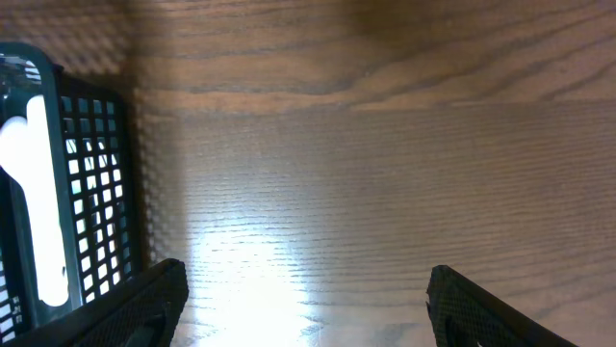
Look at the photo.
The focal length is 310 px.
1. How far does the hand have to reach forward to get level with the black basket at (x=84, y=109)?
Around 11.8 centimeters
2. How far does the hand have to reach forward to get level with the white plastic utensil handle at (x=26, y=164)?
Around 15.0 centimeters
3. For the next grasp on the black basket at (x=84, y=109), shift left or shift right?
Left
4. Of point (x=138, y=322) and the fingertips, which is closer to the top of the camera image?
The fingertips
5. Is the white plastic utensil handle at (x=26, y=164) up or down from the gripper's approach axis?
Down
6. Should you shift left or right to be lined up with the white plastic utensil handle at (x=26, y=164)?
Left
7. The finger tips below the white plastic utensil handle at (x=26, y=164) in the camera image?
Yes
